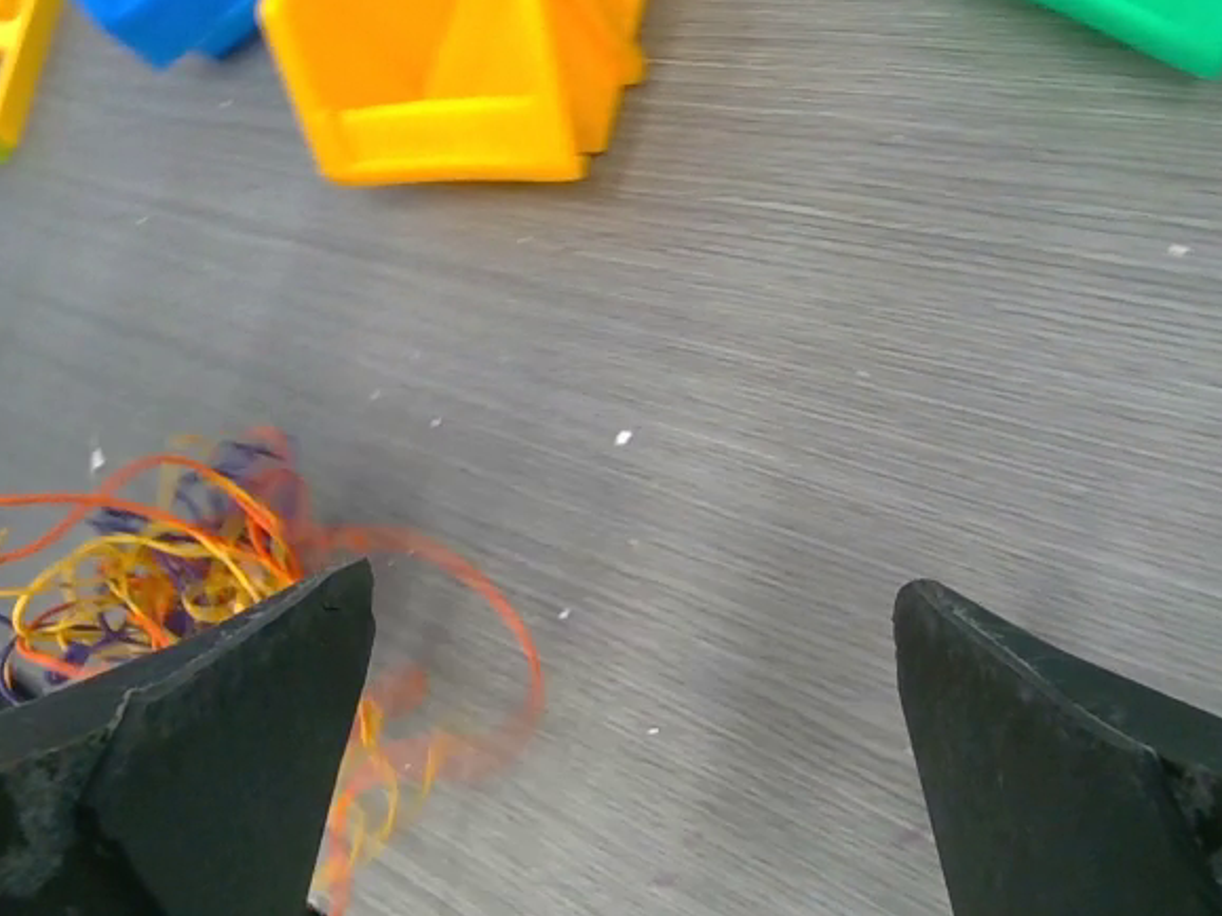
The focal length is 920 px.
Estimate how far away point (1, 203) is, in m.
0.526
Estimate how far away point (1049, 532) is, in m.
0.248
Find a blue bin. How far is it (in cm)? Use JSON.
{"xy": [172, 20], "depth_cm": 42.5}
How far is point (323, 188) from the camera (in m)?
0.410
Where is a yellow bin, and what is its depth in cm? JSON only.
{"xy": [459, 79], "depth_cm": 38.6}
